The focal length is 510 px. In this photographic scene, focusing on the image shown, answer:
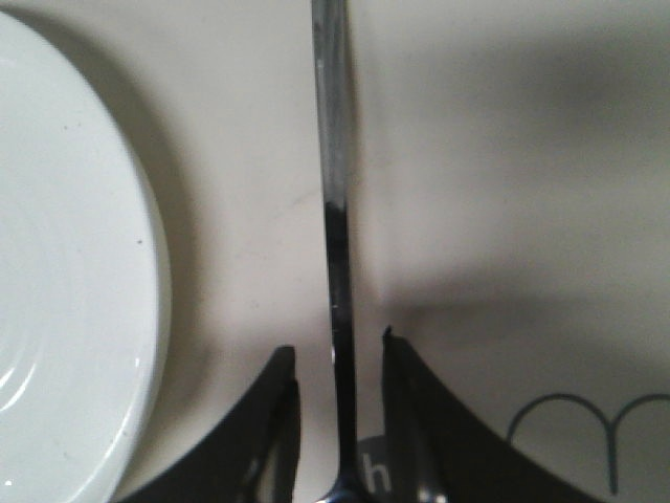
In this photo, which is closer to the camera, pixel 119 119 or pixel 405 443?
pixel 405 443

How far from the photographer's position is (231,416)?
84 millimetres

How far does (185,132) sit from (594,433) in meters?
0.135

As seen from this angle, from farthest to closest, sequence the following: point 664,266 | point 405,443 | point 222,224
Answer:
point 222,224 → point 664,266 → point 405,443

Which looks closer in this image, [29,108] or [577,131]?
[577,131]

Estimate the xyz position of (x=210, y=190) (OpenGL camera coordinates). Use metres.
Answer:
(-0.035, 0.014, -0.151)

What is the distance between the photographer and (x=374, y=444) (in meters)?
0.137

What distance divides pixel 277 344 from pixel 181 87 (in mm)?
81

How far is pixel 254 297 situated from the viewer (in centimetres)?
14.7

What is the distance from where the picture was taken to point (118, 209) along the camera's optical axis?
0.150 m

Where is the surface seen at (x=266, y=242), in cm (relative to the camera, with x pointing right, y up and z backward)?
(-1.9, -0.1, -14.6)

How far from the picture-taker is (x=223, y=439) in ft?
0.252

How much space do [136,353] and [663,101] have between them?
15.3 cm

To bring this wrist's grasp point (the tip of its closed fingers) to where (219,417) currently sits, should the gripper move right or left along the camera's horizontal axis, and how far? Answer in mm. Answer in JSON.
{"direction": "left", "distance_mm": 35}

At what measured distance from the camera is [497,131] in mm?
133

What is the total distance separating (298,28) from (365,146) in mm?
39

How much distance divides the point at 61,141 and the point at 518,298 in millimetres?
140

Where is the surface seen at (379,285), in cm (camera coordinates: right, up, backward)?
(1.3, -1.2, -13.9)

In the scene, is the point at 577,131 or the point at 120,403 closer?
the point at 577,131

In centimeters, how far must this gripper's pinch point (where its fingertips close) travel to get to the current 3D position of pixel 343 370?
2.4

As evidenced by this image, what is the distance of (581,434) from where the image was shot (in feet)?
0.412

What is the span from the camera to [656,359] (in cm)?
12.2

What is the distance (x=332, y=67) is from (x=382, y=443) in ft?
0.336

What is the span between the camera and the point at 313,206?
144mm

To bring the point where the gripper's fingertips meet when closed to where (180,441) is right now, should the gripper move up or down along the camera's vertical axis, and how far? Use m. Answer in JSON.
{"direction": "down", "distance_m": 0.027}

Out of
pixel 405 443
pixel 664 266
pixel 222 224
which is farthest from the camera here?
pixel 222 224

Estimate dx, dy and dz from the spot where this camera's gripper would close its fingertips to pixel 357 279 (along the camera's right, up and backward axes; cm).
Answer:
(0.4, 2.1, -2.4)
